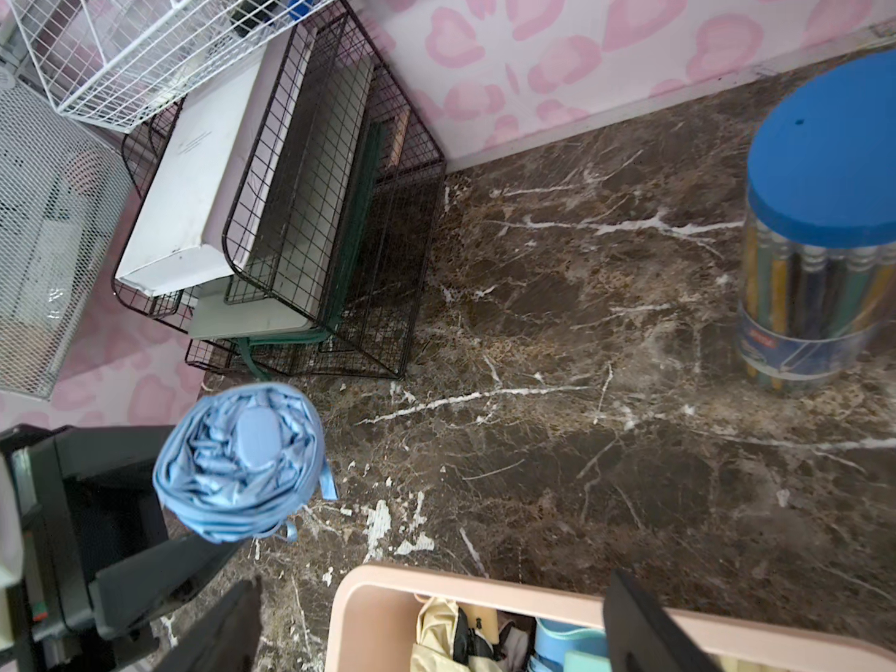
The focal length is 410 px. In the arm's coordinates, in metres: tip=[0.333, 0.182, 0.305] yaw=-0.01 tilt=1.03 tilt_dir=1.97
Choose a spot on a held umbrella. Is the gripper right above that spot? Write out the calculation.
Held umbrella: pixel (242, 462)
Spot straight below the gripper: (585, 594)
Error right in the image: about -0.073 m
Error up in the image: about 0.040 m
Image right, in the arm's axes = (cos(yaw), sin(yaw)) = (cos(-0.01), sin(-0.01)) = (1.000, -0.010)
Image up, in the arm's axes = (-sin(yaw), cos(yaw)) = (0.010, 1.000)
Move = error right * image right + error up * image up = -0.073 * (1.000, -0.010) + 0.040 * (0.010, 1.000) = (-0.073, 0.041) m
New position = tip + move = (0.333, 0.182) + (-0.073, 0.041) = (0.260, 0.223) m
Distance to move = sqrt((-0.073)^2 + 0.041^2) = 0.084 m
Lined up (within 0.02 m)? 0.084 >= 0.02, so no
